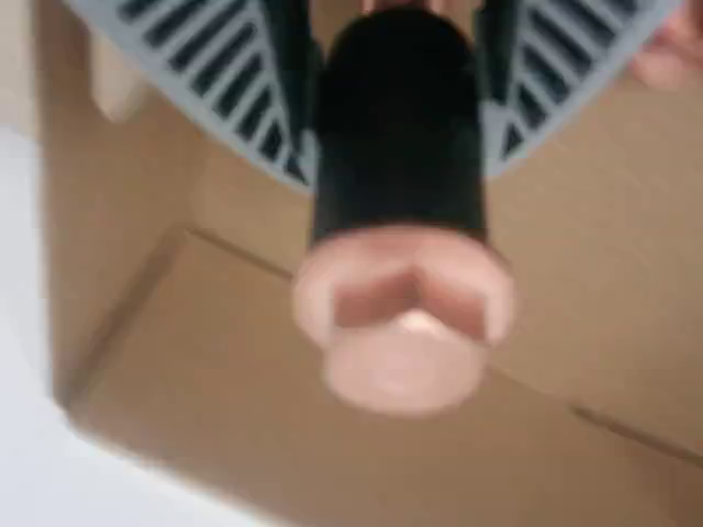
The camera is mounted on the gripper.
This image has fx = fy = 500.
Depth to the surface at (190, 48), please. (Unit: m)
0.097 m.
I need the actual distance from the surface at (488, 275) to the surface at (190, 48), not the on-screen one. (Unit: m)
0.071 m.
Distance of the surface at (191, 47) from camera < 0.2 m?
Yes.
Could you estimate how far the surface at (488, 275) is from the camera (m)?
0.092 m.
